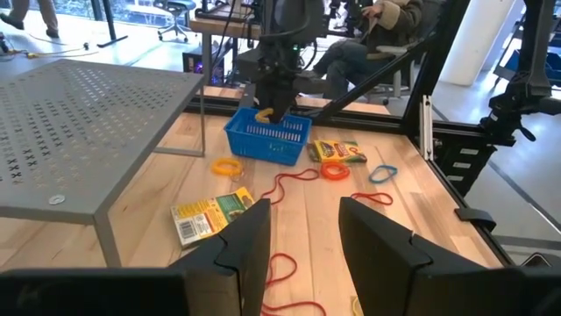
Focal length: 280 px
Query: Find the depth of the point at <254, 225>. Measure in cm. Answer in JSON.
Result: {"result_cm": 7.9}
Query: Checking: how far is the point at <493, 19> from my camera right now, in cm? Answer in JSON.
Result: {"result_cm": 337.9}
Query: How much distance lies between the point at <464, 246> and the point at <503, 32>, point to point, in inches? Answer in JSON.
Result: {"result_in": 176.7}
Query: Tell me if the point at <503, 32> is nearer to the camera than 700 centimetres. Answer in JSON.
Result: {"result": true}
